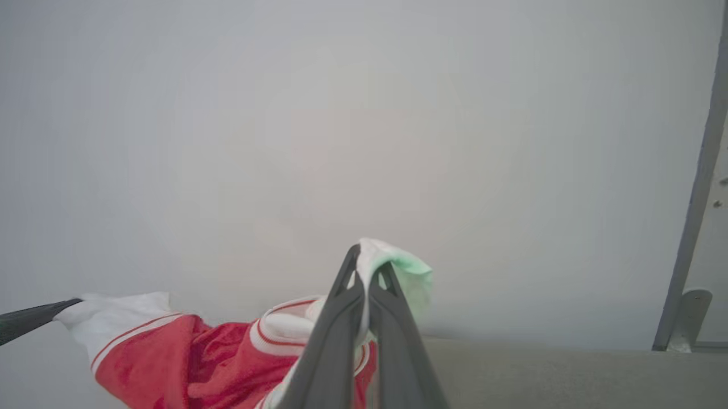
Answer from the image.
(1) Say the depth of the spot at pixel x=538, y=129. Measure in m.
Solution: 0.375
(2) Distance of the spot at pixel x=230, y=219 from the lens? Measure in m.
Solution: 0.596
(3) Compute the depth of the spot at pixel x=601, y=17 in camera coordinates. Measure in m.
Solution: 0.312
